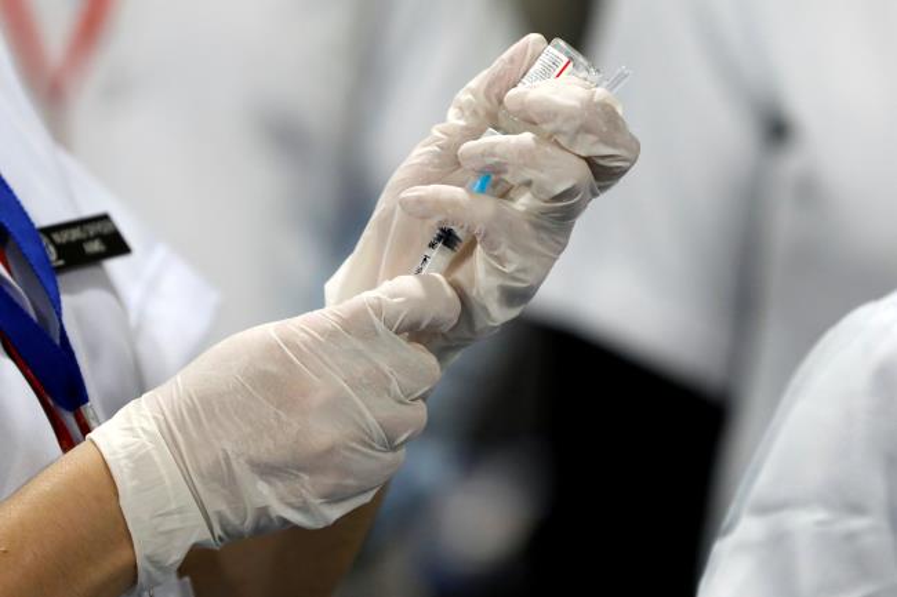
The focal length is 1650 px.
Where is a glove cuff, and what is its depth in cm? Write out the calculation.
Position in the image: (151, 494)
Edges: (123, 408), (174, 575)
Size in the image = √((174 − 123)² + (575 − 408)²) = 175 px
Real size ≈ 7.9 cm
Depth = focal length × real size / size in the image = 1650 × 7.9 / 175 = 74.5 cm
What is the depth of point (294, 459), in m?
0.762
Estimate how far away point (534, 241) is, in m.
0.779
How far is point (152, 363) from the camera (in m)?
0.917
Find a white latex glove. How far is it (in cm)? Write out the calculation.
Position in the image: (276, 425)
Edges: (124, 516), (458, 309)
Size in the image = √((458 − 124)² + (516 − 309)²) = 393 px
Real size ≈ 18.2 cm
Depth = focal length × real size / size in the image = 1650 × 18.2 / 393 = 76.4 cm
